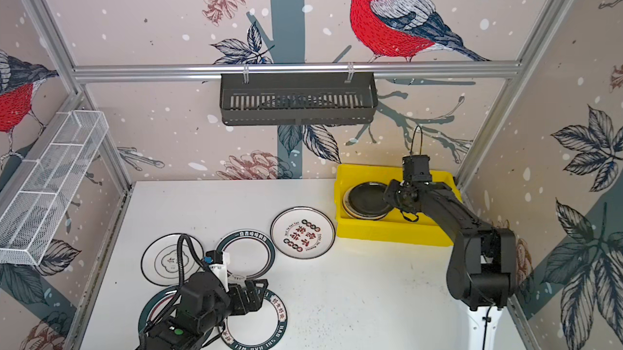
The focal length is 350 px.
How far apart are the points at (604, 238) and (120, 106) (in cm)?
125.0
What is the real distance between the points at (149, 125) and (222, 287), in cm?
62.1
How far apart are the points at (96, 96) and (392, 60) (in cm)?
85.4
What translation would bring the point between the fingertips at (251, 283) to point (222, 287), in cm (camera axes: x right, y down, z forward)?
-5.9, -0.6, -7.2
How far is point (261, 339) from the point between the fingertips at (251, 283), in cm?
14.9
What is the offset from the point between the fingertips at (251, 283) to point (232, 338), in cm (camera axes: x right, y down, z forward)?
-5.0, 14.3, 2.7
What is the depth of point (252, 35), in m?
0.929
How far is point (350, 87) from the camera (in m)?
0.964
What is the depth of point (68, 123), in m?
0.910
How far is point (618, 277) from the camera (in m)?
0.684
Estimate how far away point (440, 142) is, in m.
1.181
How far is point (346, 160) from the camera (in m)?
1.252
